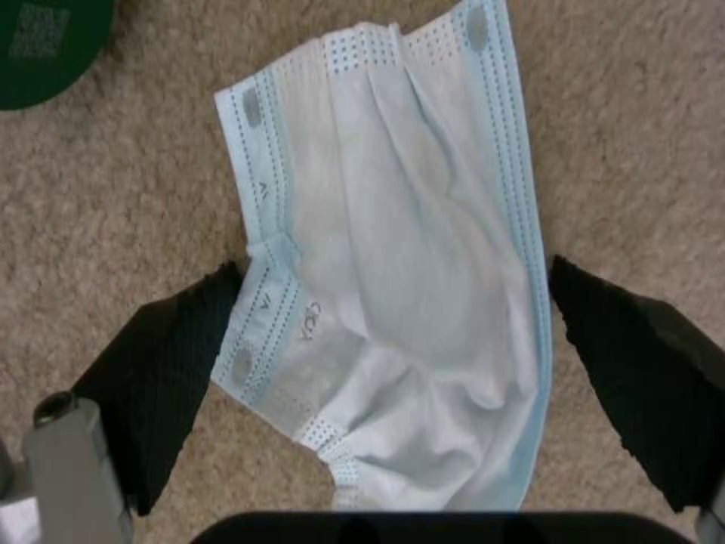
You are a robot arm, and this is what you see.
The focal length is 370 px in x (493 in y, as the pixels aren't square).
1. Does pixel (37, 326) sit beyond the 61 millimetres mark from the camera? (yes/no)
Yes.
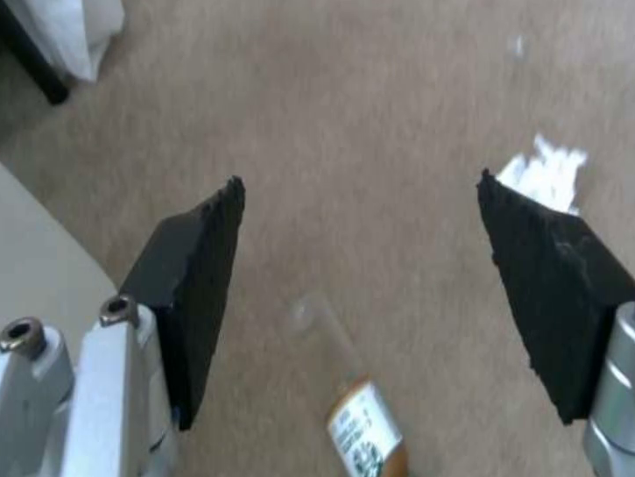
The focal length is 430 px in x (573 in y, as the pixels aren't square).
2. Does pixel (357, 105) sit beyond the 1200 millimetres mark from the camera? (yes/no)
No.
